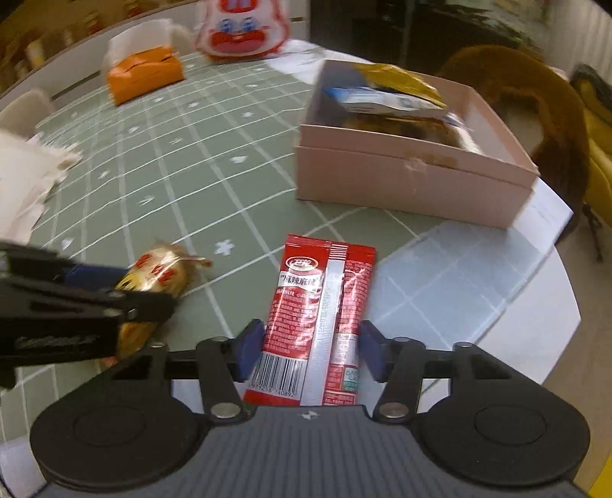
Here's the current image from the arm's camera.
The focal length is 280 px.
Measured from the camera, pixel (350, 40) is 189.1cm away.
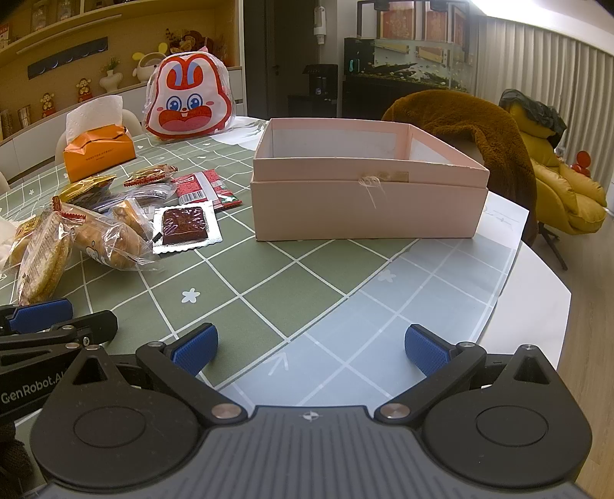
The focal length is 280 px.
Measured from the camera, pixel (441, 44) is 147.9cm away.
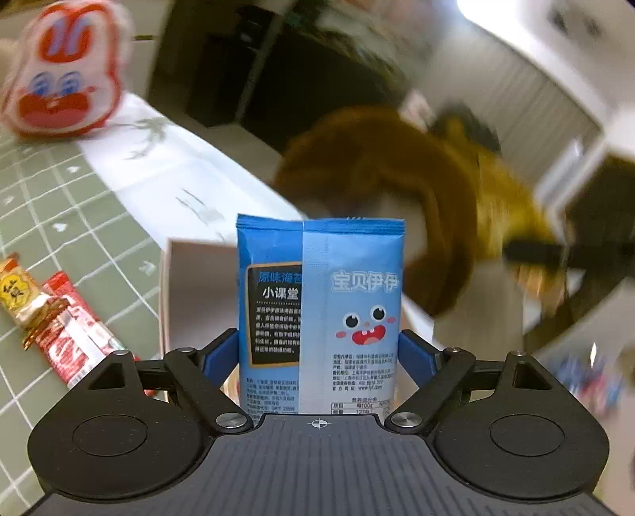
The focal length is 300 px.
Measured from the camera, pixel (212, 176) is 35.3cm away.
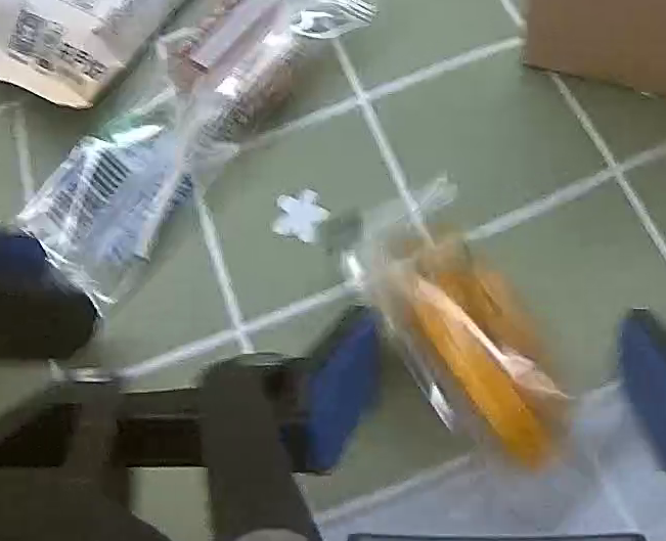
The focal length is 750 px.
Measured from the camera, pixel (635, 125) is 18.3cm away.
